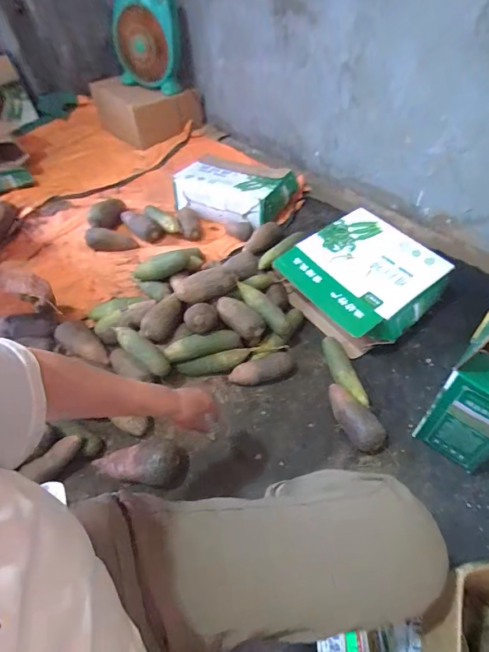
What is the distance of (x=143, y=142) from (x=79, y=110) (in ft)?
0.916

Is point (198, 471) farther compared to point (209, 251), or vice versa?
point (209, 251)

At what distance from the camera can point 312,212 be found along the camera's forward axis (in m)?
1.346

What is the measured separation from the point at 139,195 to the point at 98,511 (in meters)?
1.219

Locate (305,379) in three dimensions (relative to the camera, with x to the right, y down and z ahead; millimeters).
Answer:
(158, 136, 935)

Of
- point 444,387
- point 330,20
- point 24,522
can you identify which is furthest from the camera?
point 330,20

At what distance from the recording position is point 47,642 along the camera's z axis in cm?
22.4

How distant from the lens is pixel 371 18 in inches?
38.87

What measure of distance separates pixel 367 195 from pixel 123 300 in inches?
36.36

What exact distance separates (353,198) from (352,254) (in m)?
0.463

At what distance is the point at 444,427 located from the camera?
71.8 centimetres

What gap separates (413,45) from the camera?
967 mm

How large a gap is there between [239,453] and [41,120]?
1.598 m

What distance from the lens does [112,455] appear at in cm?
78.1

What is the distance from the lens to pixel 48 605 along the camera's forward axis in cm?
23.0

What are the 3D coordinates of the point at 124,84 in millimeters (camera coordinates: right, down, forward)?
(-460, -937, 1524)

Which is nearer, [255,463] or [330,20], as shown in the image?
[255,463]

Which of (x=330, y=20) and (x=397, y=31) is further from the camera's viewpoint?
(x=330, y=20)

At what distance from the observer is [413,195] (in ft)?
3.993

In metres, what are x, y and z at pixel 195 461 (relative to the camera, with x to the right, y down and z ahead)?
(-0.104, 0.298, 0.818)

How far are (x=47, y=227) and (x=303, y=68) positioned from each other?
39.24 inches

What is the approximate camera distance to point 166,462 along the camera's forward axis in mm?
749

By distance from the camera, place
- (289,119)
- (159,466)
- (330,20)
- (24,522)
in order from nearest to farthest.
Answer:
1. (24,522)
2. (159,466)
3. (330,20)
4. (289,119)
